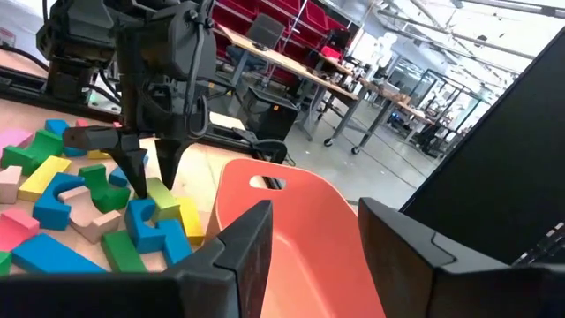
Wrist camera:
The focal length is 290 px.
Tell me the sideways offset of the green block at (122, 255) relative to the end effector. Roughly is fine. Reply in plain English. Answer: Centering the tool tip on the green block at (122, 255) calls for a sideways translation of 0.18 m to the left.
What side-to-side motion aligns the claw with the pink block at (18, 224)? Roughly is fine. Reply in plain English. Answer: The TCP must translate sideways to align with the pink block at (18, 224), by 0.25 m to the left.
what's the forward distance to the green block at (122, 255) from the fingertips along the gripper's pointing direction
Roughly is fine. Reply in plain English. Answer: For the fingertips to be even with the green block at (122, 255), the arm must advance 0.14 m.
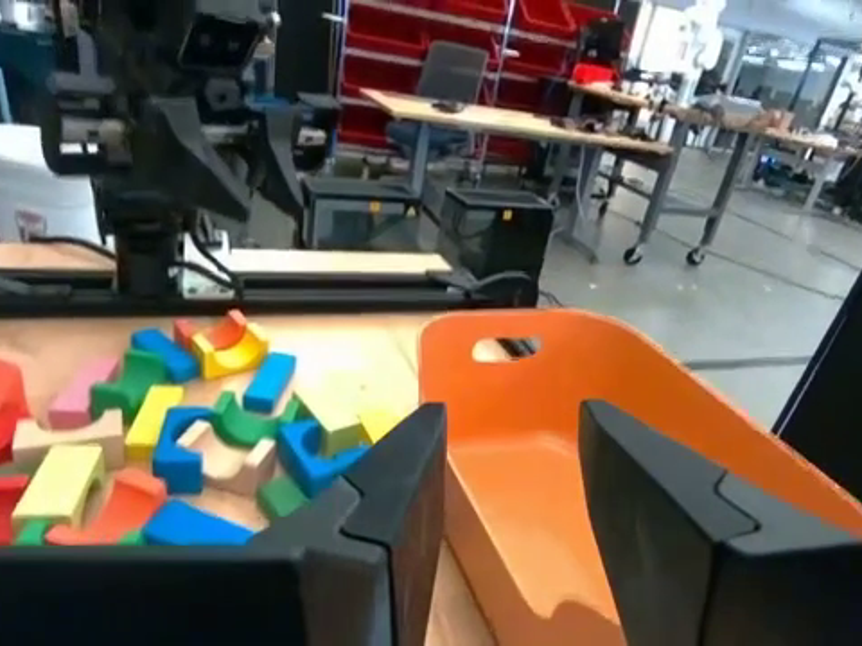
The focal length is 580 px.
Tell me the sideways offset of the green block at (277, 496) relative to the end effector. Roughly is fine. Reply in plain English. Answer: Centering the tool tip on the green block at (277, 496) calls for a sideways translation of 0.12 m to the left.
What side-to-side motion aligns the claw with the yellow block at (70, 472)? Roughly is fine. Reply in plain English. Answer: The TCP must translate sideways to align with the yellow block at (70, 472), by 0.24 m to the left.
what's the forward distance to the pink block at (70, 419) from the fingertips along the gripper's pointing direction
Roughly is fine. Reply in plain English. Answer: For the fingertips to be even with the pink block at (70, 419), the arm must advance 0.27 m.
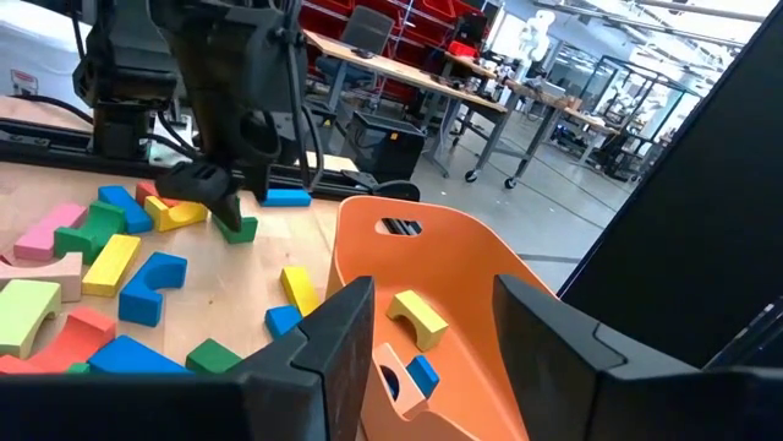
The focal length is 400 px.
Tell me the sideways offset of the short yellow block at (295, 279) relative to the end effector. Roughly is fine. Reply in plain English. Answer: Centering the tool tip on the short yellow block at (295, 279) calls for a sideways translation of 0.11 m to the left.
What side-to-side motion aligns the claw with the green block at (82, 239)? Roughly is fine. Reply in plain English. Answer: The TCP must translate sideways to align with the green block at (82, 239), by 0.28 m to the left.
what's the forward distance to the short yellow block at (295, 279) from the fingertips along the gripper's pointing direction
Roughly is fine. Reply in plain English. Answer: For the fingertips to be even with the short yellow block at (295, 279), the arm must advance 0.27 m.
